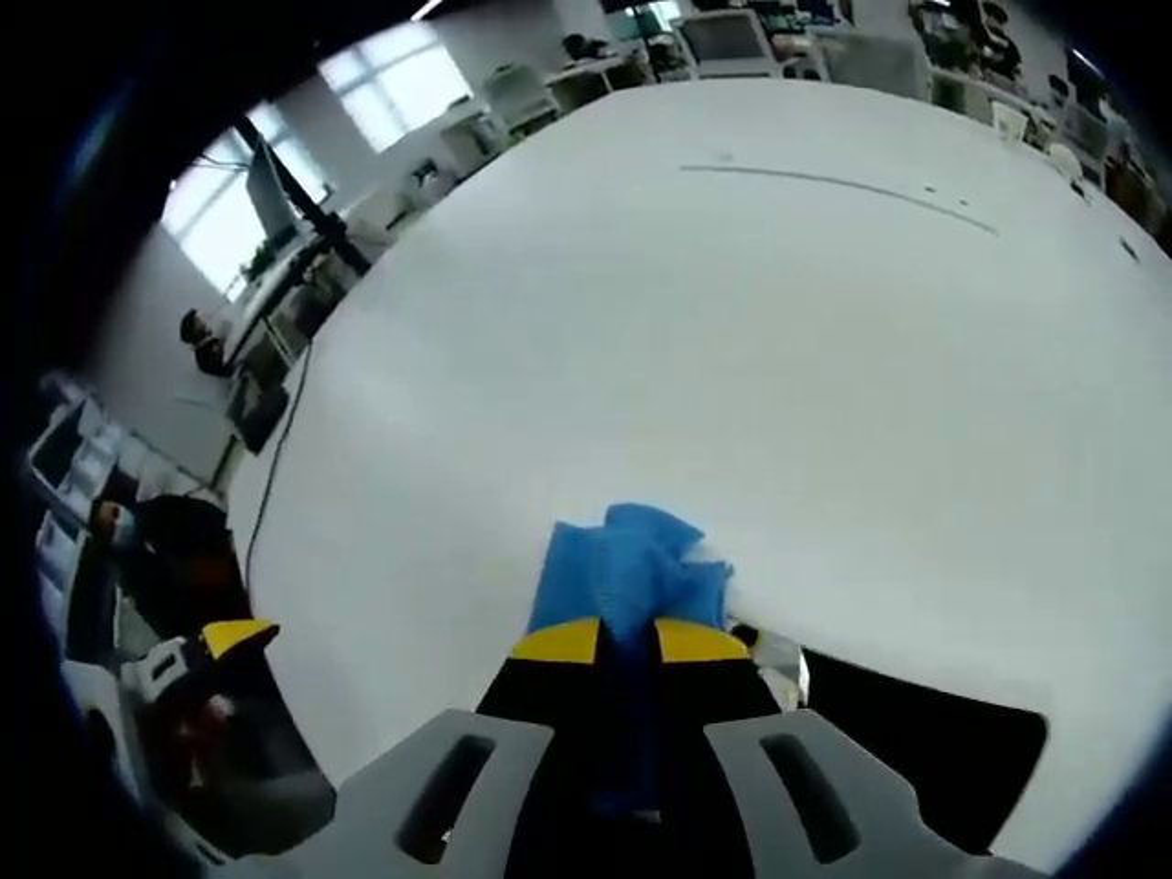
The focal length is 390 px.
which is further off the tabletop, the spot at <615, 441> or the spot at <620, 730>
the spot at <620, 730>
